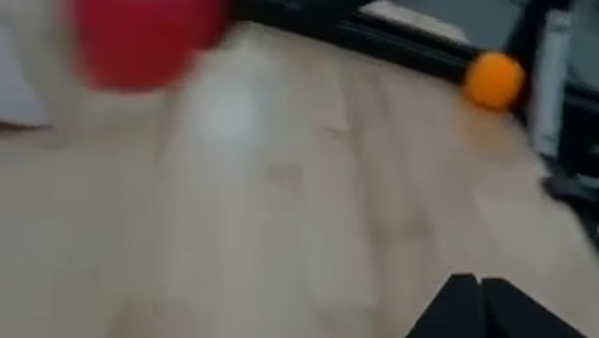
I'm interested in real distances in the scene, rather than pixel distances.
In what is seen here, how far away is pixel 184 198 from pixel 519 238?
0.246 metres

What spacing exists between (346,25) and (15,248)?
0.431 metres

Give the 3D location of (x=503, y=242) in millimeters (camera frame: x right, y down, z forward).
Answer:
(150, 54, 472)

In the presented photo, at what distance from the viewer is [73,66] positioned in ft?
1.613

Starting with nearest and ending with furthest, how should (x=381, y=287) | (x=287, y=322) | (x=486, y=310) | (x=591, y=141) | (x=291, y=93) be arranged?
(x=486, y=310) → (x=287, y=322) → (x=381, y=287) → (x=291, y=93) → (x=591, y=141)

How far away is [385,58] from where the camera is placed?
27.23 inches

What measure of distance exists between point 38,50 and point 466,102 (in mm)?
388

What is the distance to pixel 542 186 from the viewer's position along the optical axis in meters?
0.565

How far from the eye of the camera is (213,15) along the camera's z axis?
0.230 meters

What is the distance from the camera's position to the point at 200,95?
51.4 centimetres

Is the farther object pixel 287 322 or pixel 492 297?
pixel 287 322

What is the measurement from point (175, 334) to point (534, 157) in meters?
0.413

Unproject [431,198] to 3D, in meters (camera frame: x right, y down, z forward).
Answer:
(0.099, 0.022, 0.493)

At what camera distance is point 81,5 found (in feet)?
0.723

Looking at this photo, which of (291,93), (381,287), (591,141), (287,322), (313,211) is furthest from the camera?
(591,141)

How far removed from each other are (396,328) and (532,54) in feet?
1.379

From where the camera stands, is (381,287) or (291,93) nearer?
(381,287)

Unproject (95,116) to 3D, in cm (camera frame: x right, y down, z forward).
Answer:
(-12.5, -3.2, 45.2)

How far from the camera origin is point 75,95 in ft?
1.519

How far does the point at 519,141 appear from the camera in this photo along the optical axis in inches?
24.92

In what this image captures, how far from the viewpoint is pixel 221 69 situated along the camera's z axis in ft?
1.838

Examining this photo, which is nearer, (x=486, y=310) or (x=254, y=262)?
(x=486, y=310)

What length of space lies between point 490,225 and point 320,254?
157 mm
